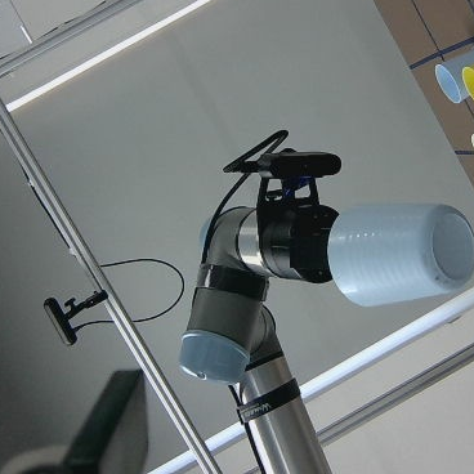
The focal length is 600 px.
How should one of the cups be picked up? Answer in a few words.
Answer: Gently, around its sides.
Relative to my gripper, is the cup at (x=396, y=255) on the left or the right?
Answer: right
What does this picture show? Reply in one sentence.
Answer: A tilted view shows a silver and black robot arm with pale blue parts in front of a grey surface, with metal rails around it and a few cups near the upper right edge.
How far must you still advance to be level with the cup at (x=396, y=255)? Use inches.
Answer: 12.7 inches
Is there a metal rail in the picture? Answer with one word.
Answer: Yes
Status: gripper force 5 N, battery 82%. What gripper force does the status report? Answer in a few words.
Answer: 5 N
